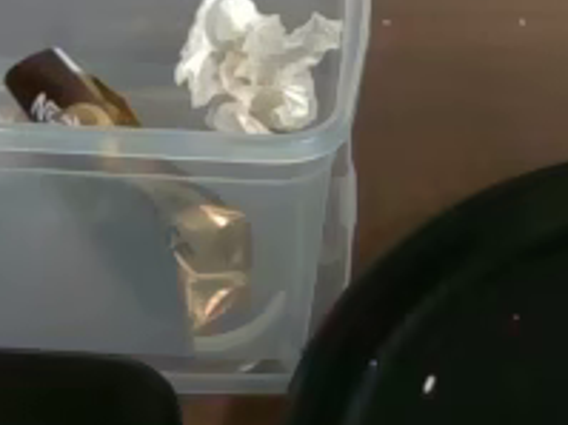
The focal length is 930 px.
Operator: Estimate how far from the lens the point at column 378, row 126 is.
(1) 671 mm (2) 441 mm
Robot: (2) 441 mm
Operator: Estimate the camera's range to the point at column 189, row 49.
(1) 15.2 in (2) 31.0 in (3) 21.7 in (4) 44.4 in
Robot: (1) 15.2 in
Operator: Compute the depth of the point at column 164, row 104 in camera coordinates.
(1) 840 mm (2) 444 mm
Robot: (2) 444 mm
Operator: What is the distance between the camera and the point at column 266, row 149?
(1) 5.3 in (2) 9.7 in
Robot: (2) 9.7 in
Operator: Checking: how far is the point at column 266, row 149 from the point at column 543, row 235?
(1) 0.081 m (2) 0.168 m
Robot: (2) 0.168 m
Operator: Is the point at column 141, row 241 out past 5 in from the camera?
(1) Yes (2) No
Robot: (1) Yes
